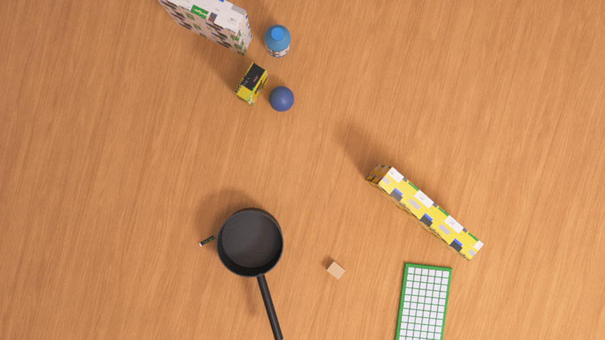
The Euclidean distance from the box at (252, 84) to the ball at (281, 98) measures 0.4 ft.
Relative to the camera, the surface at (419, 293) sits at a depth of 4.9 ft.
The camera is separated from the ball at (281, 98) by 4.7 ft.
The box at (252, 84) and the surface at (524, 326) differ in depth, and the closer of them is the box at (252, 84).
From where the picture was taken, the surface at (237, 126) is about 4.9 ft away.
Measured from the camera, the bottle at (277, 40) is 4.4 ft away.
